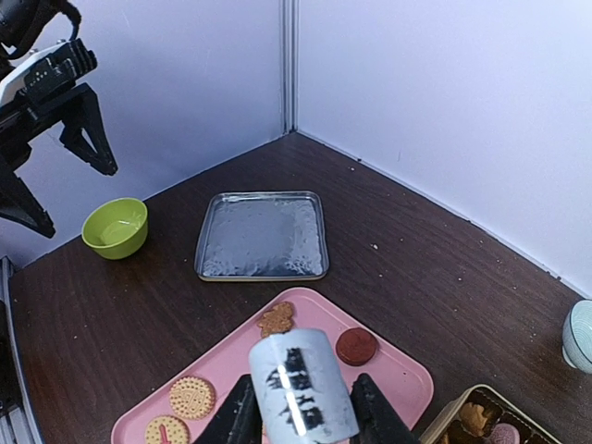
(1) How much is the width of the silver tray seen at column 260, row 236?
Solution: Something like 19.1 centimeters.
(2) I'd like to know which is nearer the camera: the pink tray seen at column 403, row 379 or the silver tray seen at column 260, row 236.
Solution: The pink tray is in front.
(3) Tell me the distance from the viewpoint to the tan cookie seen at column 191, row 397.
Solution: Maybe 27.9 centimeters.
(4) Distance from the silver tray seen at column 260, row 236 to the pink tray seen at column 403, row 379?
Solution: It comes to 28.6 centimeters.
